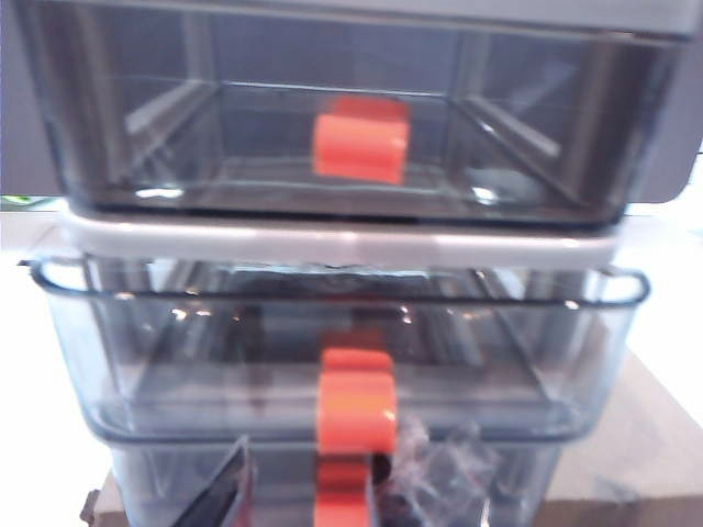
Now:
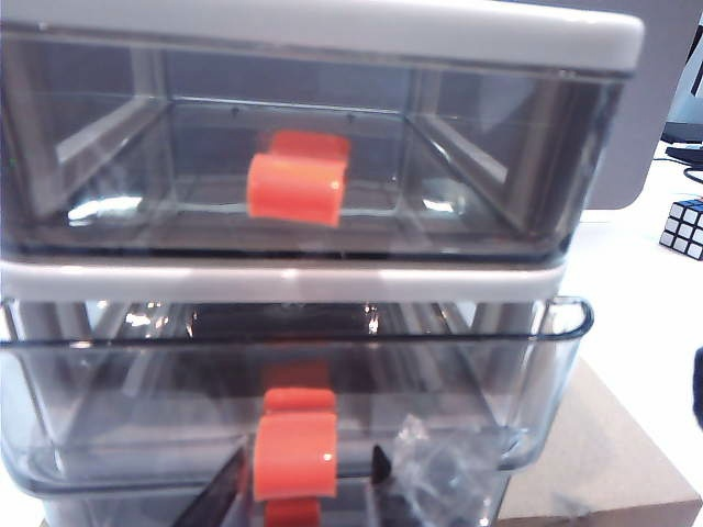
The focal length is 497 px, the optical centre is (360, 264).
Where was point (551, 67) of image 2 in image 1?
[609, 29]
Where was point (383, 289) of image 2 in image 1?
[438, 253]
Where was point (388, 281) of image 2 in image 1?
[442, 246]
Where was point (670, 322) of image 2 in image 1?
out of view
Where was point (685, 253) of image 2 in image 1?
out of view
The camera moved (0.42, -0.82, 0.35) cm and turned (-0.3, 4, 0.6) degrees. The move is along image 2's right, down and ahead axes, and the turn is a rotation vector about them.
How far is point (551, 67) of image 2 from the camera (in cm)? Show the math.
Same point in image 1: (609, 29)
Lens distortion: small
With the camera's turn undone = (609, 29) rotated by (0.3, -4, -0.6) degrees = (565, 31)
Disparity in y = 31 − 67 = -36 px
Pixels from centre = 31 − 264 = -233 px
Depth = (focal length × move down − pixels from centre × move ahead) / disparity = (497 × (-0.82) − (-233) × 0.35) / (-36) = (-407.54 − (-81.55)) / (-36) = -325.99 / (-36) = 9.1 cm
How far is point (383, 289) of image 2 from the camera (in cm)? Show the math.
Same point in image 1: (438, 253)
Lens distortion: small
With the camera's turn undone = (438, 253) rotated by (0.3, -4, -0.6) degrees = (403, 250)
Disparity in y = 250 − 289 = -39 px
Pixels from centre = 250 − 264 = -14 px
Depth = (focal length × move down − pixels from centre × move ahead) / disparity = (497 × (-0.82) − (-14) × 0.35) / (-39) = (-407.54 − (-4.9)) / (-39) = -402.64 / (-39) = 10.3 cm
